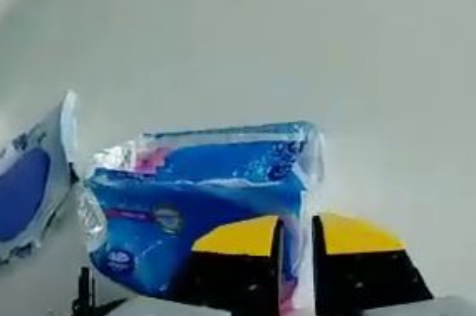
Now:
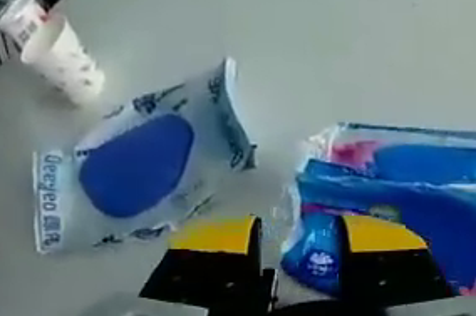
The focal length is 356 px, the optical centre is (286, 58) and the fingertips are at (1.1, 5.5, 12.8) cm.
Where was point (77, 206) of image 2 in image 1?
out of view
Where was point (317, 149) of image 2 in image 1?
[116, 159]
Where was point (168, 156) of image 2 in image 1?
[34, 183]
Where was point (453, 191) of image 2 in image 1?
[212, 186]
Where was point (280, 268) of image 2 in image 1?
[93, 267]
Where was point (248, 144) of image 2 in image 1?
[68, 163]
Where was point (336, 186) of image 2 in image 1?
[119, 189]
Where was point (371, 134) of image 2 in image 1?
[170, 140]
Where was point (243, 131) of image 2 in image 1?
[66, 152]
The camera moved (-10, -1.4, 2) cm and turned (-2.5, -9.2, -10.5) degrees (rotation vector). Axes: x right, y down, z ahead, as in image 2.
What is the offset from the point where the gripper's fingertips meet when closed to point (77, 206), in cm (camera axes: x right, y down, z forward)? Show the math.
In image 1: out of view, so can't triangulate
Depth by eye ≈ 23.2 cm
Right of the camera ≈ -16.8 cm
Down from the camera ≈ 12.0 cm
Offset = (right, down, depth) - fingertips = (-16.8, 12.0, 23.2) - (1.1, 5.5, 12.8) = (-17.9, 6.5, 10.4) cm
If I closed now, would that point be between the fingertips? no
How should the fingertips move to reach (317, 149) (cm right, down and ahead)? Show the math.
In image 1: (116, 159)
Lens distortion: too large to triangulate
Depth by eye ≈ 19.8 cm
Right of the camera ≈ 1.8 cm
Down from the camera ≈ 5.2 cm
Offset = (right, down, depth) - fingertips = (1.8, 5.2, 19.8) - (1.1, 5.5, 12.8) = (0.7, -0.3, 7.0) cm
If I closed now, would that point be between the fingertips? no
